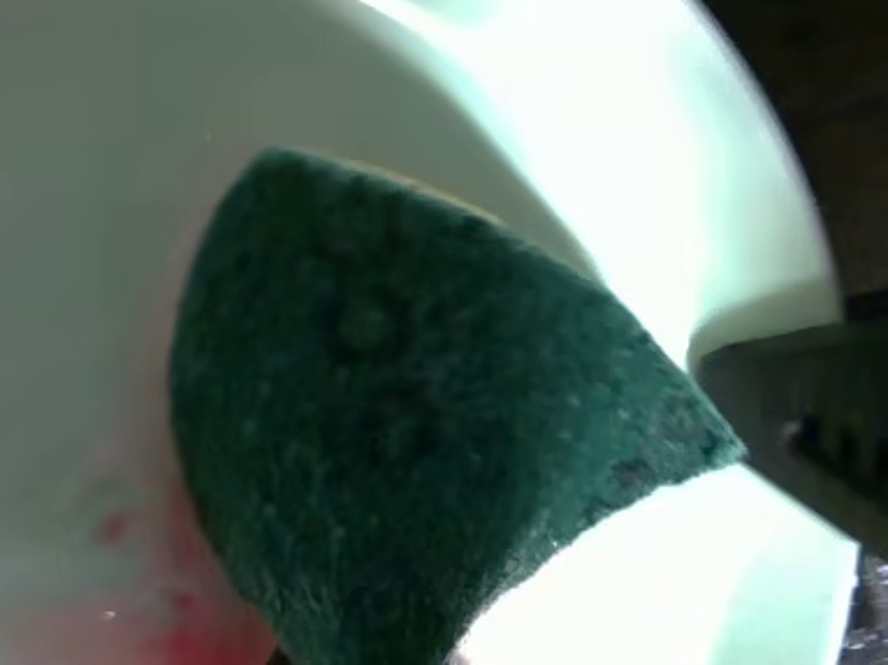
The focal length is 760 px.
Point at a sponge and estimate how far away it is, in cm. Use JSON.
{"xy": [399, 457], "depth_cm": 7.7}
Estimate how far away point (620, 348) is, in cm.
8.8
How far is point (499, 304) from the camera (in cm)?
8.2
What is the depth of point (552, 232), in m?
0.108
